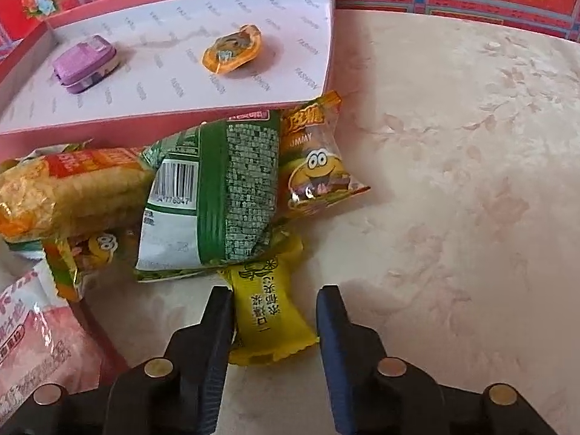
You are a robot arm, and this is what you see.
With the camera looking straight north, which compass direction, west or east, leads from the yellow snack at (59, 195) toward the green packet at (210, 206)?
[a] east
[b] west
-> a
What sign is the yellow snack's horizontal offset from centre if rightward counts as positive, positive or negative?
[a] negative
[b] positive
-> a
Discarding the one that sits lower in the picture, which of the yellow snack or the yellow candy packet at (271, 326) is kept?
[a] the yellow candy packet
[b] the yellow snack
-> b
